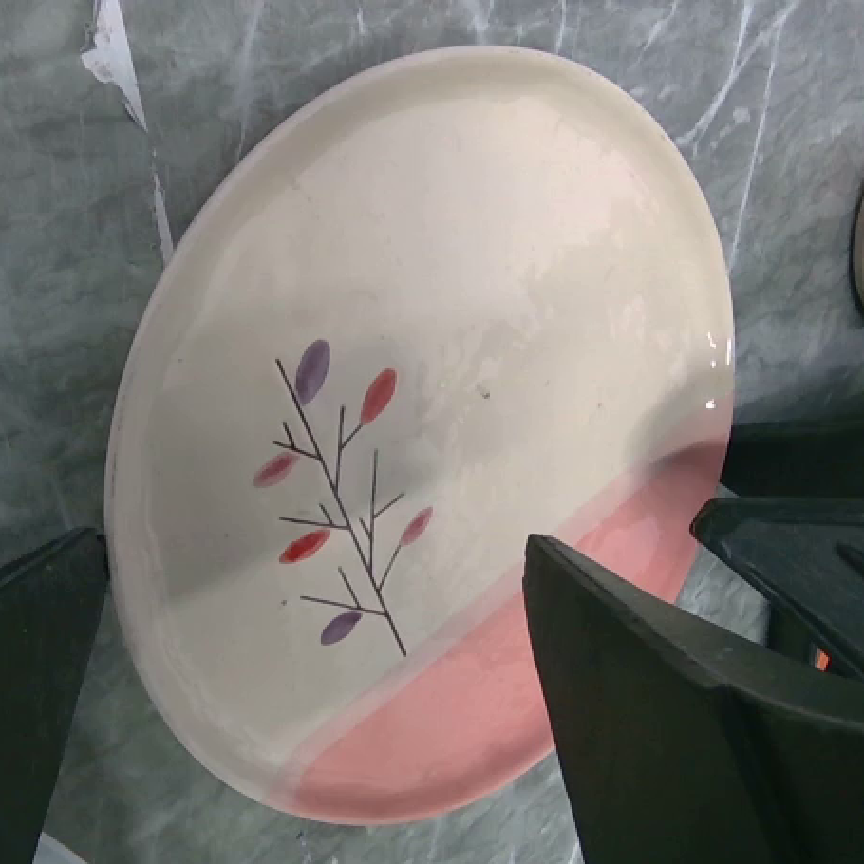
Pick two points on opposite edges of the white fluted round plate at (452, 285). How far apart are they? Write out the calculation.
True size ≈ 20.2 cm
Opposite edges: (297, 814), (538, 54)
Size in the image = sqrt((538 - 297)^2 + (814 - 54)^2) = 797 px
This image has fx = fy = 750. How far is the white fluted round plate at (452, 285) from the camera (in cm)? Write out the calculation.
Depth = focal length * true size / size in the image = 750 * 20.2 / 797 = 19.0 cm
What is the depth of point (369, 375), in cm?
17.9
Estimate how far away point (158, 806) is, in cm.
18.9
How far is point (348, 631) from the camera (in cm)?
19.5
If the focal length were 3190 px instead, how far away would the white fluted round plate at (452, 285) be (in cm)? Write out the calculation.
Depth = focal length * true size / size in the image = 3190 * 20.2 / 797 = 80.9 cm
